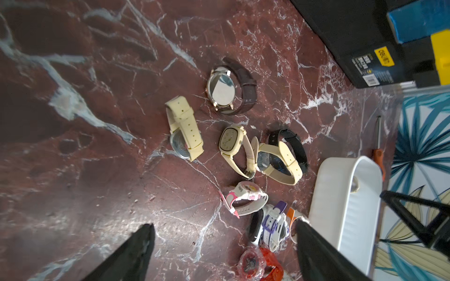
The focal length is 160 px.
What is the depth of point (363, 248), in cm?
33.7
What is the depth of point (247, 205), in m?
0.237
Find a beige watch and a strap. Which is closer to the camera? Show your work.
Beige watch: at (280, 150), depth ~ 19.3 cm
Strap: at (280, 230), depth ~ 24.2 cm
Comparison: 19.3 < 24.2
Answer: beige watch
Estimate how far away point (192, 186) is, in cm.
19.2
